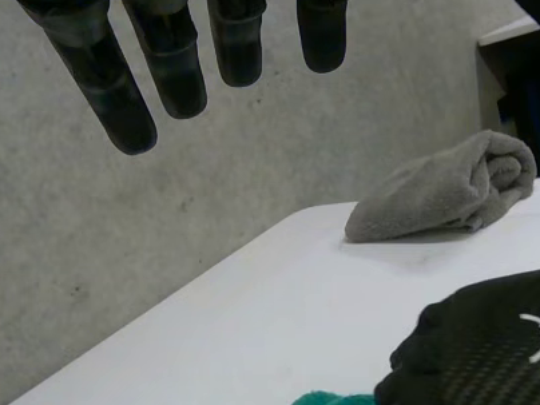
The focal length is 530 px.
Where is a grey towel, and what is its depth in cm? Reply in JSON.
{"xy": [445, 186], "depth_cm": 58.4}
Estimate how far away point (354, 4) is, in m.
1.145
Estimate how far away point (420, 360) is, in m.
0.223
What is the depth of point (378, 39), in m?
1.214
